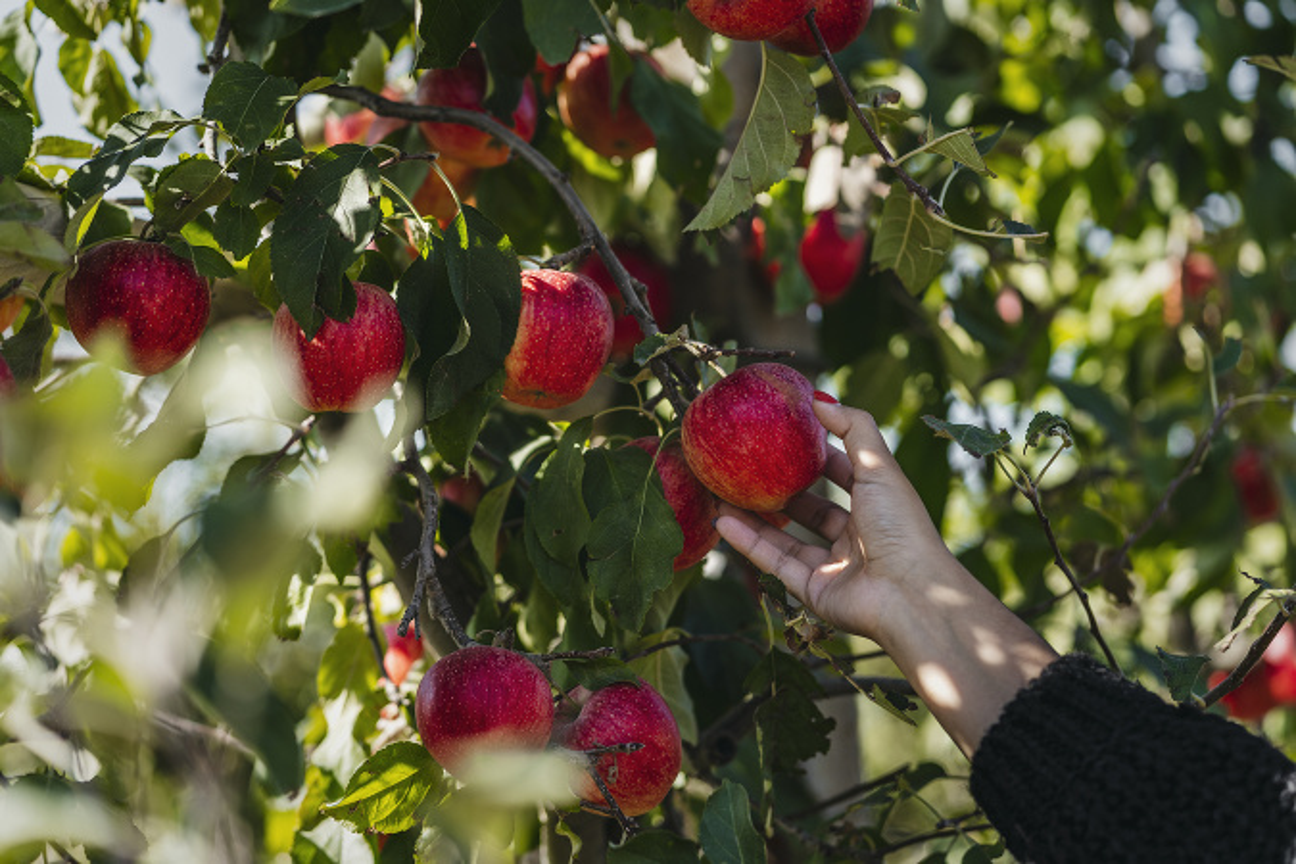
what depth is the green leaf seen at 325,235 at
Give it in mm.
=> ~833 mm
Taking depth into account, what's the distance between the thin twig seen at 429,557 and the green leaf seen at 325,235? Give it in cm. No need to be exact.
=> ~17 cm
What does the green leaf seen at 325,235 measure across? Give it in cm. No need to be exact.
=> ~4 cm
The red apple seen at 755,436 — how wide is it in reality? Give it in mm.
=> ~80 mm
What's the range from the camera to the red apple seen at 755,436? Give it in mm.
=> ~940 mm
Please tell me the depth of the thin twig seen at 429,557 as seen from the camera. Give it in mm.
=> ~886 mm
